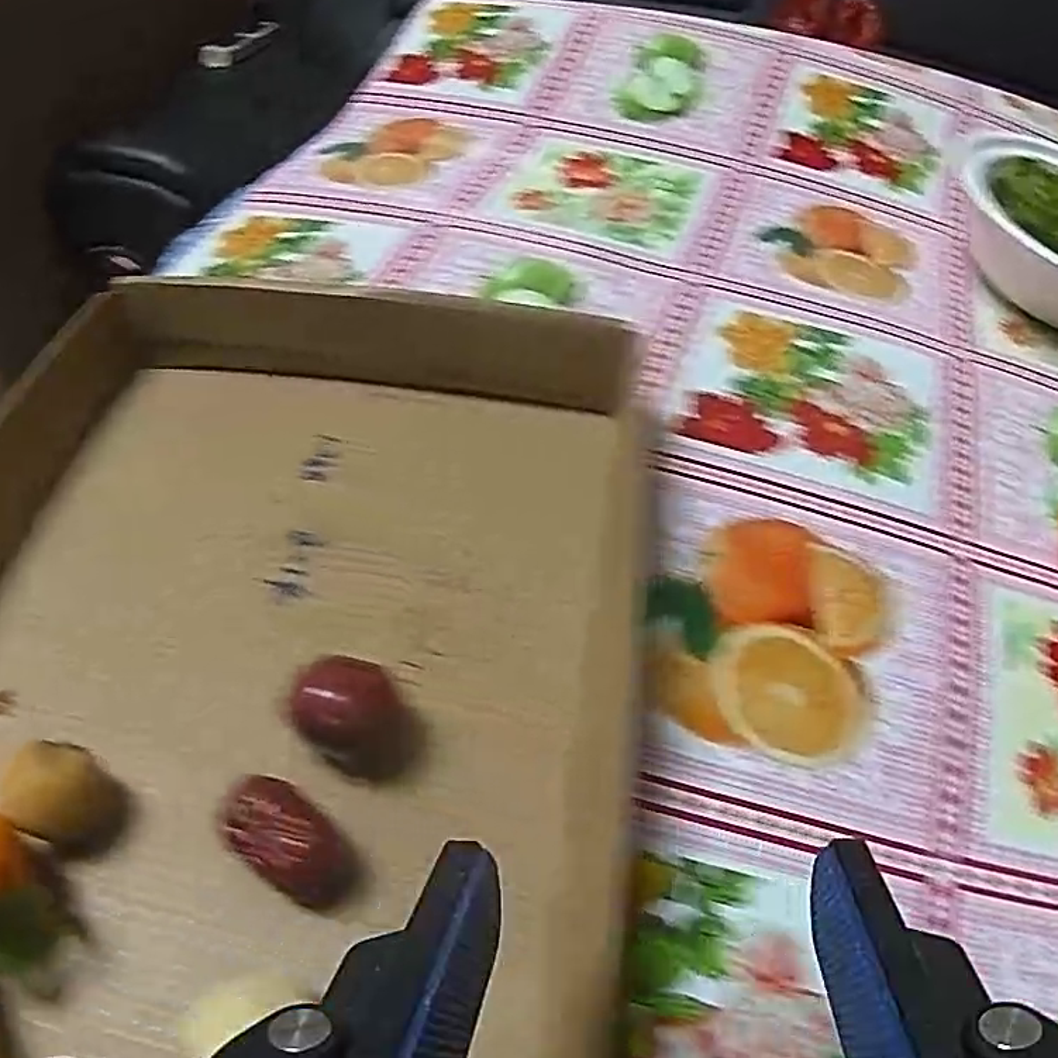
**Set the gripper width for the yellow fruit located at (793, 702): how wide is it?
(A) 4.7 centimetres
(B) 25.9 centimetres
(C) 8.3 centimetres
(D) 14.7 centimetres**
(A)

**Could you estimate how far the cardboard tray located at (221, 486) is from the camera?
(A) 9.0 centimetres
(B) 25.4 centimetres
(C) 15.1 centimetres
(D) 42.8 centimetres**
(B)

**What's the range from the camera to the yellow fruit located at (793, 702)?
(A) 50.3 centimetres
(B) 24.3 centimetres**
(B)

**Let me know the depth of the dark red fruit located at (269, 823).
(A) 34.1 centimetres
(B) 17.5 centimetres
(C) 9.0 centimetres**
(B)

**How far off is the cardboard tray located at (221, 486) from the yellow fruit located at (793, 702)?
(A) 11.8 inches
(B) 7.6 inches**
(B)

